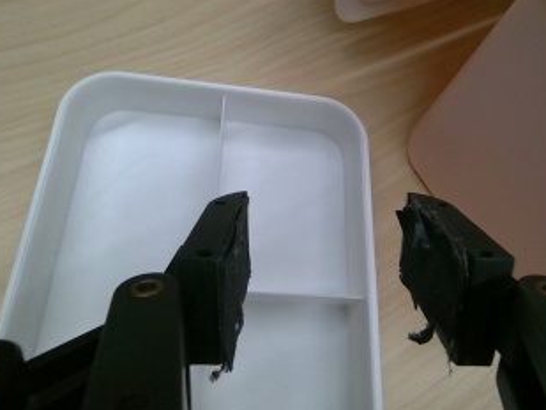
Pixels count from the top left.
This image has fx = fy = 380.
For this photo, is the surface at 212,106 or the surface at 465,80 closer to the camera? surface at 465,80
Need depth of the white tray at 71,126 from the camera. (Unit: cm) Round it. 20
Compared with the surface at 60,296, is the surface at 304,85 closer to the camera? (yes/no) No
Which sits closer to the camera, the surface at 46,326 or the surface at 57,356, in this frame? surface at 57,356
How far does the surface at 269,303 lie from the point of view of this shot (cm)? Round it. 20
